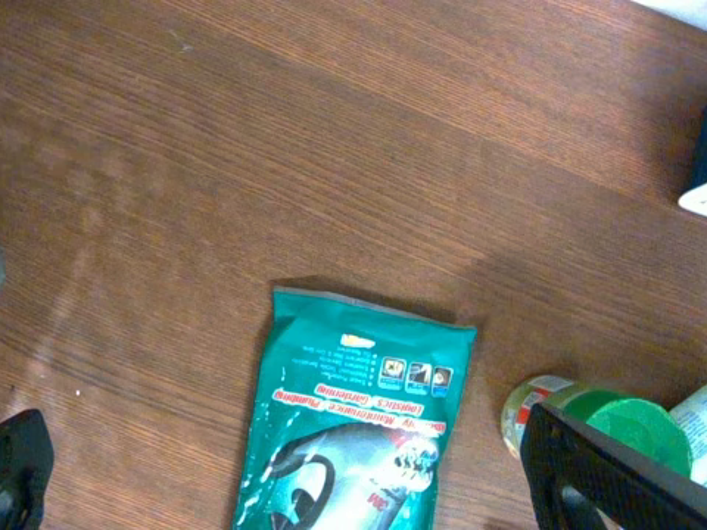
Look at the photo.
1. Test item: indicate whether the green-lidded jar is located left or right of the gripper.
right
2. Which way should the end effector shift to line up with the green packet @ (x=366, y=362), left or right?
right
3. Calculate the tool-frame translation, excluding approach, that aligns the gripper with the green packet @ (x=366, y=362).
right: 2.0 in, down: 4.8 in
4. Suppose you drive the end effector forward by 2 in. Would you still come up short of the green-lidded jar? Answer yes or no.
yes
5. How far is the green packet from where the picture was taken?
12.3 in
